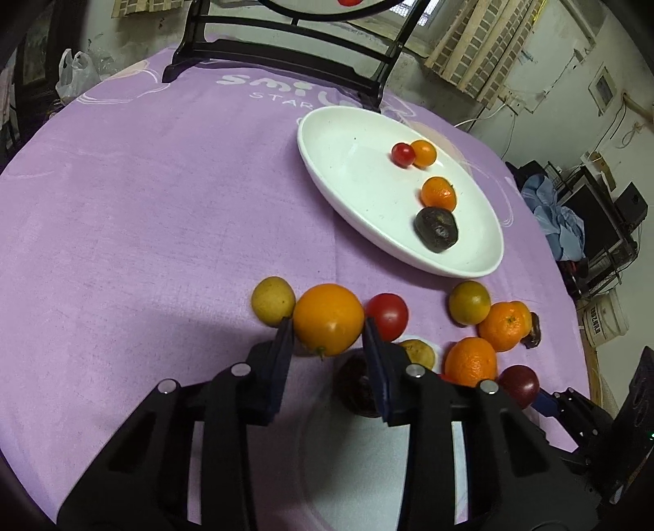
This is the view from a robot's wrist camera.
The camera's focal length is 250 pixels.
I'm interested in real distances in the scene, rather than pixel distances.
### For the log: distance between pixel (366, 386) and pixel (341, 186)?
169 mm

### Okay, pixel (341, 186) versus pixel (303, 306): which one's closer to the camera?
pixel (303, 306)

### Are the camera and pixel (267, 439) less than 50 mm apart? Answer yes or no.
no

### camera to pixel (496, 208) distance pls
342 mm

### How far back from the lens is pixel (444, 225)?
207 mm

### distance camera pixel (133, 307)
110 mm

